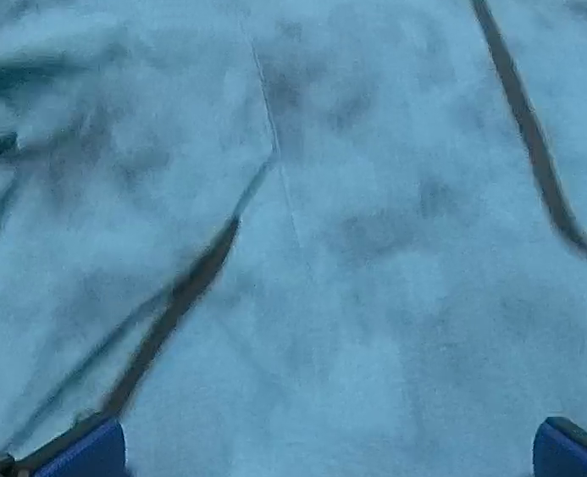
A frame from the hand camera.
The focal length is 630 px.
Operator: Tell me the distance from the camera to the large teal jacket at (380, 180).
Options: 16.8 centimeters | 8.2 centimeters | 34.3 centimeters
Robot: 34.3 centimeters
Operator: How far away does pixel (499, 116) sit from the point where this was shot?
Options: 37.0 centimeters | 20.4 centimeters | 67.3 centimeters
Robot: 37.0 centimeters
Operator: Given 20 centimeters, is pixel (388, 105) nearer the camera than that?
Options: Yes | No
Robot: No
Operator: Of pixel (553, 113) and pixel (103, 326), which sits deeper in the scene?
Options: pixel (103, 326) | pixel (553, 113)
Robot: pixel (553, 113)
